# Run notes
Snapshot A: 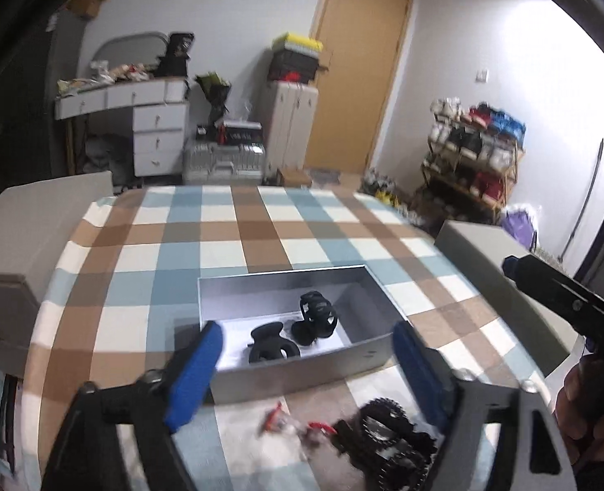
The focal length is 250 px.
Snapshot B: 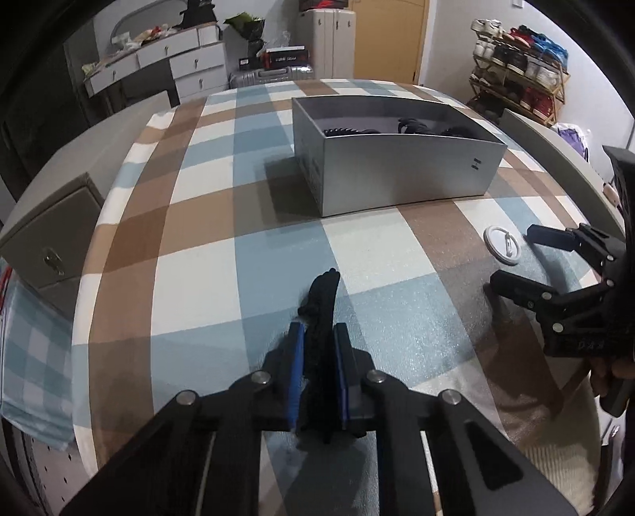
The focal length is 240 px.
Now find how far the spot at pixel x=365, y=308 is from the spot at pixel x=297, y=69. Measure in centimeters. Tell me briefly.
142.6 cm or so.
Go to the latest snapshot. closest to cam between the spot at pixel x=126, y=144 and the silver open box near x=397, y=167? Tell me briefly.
The silver open box near x=397, y=167, it seems.
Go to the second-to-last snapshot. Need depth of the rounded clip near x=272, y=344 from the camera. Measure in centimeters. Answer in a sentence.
The rounded clip near x=272, y=344 sits about 20.9 cm away.
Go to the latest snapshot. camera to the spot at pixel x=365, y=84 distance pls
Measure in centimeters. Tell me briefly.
Roughly 42.4 cm from the viewpoint.
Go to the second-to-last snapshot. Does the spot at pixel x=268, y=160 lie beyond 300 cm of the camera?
nope
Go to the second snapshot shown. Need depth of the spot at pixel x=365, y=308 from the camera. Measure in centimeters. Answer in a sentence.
The depth is 13.7 cm.
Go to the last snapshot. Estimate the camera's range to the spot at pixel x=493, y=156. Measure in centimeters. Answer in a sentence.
It's 16.1 cm away.
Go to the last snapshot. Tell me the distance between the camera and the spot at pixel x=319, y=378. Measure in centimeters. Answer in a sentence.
The camera is 10.9 cm from the spot at pixel x=319, y=378.
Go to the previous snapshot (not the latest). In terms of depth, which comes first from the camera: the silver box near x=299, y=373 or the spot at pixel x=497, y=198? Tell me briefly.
Should be the silver box near x=299, y=373.
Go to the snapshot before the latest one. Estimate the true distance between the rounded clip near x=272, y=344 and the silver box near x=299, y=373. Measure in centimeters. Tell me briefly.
Approximately 3.9 cm.
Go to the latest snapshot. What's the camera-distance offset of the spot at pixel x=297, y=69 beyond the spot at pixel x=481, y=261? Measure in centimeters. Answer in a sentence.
That's about 84.1 cm.
